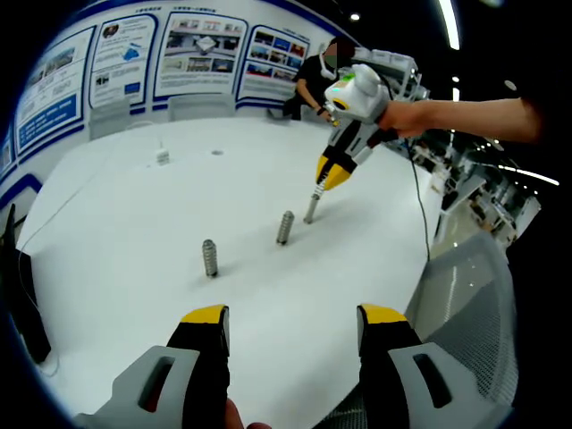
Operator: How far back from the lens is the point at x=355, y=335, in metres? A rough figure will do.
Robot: I'd say 0.19 metres.
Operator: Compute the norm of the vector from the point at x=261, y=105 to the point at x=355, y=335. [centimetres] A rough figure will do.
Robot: It comes to 269 centimetres.
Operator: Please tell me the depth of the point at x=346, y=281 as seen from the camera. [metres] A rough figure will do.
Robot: It's 0.26 metres away.
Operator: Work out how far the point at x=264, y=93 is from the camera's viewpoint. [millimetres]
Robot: 2118 millimetres from the camera.
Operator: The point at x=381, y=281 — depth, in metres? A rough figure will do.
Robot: Around 0.27 metres.
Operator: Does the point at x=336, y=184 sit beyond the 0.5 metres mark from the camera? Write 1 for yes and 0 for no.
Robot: 0
